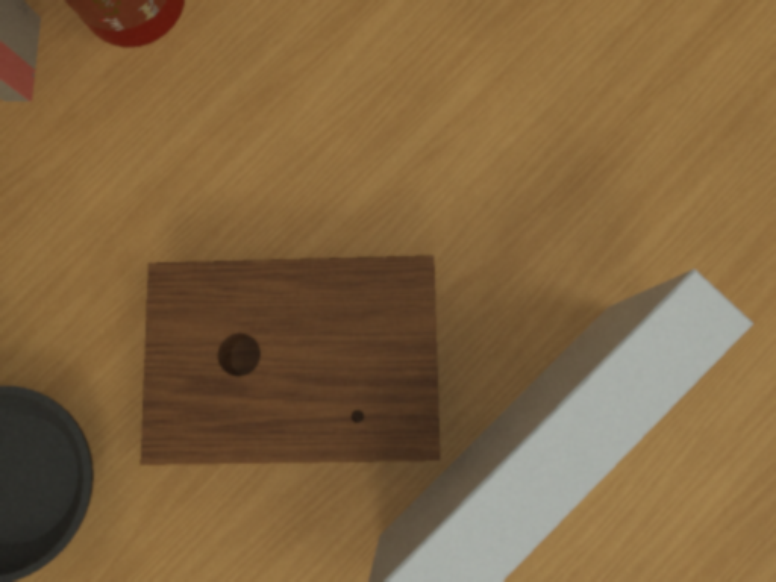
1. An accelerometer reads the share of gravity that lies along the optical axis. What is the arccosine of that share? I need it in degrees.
9°
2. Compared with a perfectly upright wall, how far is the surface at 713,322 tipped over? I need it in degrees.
90°
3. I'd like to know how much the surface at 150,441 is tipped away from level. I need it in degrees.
1°
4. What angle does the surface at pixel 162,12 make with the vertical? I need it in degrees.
1°
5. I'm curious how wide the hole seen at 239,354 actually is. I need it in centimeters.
1.7 cm
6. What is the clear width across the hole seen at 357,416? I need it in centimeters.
0.5 cm
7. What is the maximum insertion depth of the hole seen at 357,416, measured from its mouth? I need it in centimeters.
0.9 cm
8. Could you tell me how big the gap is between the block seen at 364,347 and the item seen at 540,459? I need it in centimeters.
0.7 cm
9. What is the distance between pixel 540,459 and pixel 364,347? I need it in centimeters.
8.6 cm
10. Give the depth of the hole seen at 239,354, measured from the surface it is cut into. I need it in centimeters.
1.8 cm
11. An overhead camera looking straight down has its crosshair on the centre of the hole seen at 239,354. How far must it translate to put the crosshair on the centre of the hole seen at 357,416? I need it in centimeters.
5.1 cm
